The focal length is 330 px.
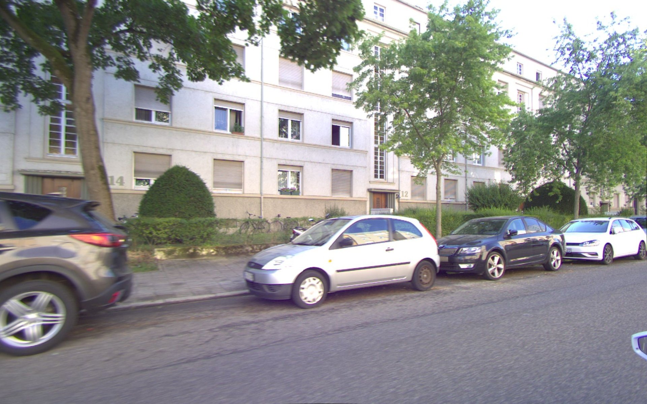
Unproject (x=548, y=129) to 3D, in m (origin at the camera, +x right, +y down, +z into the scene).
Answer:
(13.91, -4.52, 20.72)

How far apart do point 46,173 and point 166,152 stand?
4.60 metres

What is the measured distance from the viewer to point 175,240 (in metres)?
9.67

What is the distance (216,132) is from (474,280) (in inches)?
565

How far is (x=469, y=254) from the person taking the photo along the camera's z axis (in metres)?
7.66

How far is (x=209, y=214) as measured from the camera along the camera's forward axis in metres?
12.1

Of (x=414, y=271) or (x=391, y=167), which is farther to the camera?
(x=391, y=167)

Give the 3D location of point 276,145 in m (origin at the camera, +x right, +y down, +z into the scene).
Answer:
(-2.79, -3.20, 18.86)

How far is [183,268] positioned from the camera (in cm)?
889

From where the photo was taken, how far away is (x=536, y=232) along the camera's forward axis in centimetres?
877

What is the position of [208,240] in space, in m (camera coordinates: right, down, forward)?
(-3.63, 1.06, 10.25)

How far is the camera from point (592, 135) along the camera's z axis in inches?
710

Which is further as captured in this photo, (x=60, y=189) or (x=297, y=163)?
(x=297, y=163)

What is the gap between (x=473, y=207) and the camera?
22319mm

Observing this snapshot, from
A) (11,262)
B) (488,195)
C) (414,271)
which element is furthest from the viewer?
(488,195)

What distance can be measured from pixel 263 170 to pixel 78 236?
1485 cm

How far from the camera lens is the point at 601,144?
61.8 ft

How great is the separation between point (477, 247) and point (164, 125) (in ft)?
49.5

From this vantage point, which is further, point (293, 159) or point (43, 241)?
point (293, 159)

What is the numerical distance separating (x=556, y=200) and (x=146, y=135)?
26915mm

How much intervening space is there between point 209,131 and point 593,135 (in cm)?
2077

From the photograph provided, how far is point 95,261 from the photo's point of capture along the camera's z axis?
3.73 m

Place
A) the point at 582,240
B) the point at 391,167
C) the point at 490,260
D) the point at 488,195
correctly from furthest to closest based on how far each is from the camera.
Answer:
the point at 391,167
the point at 488,195
the point at 582,240
the point at 490,260
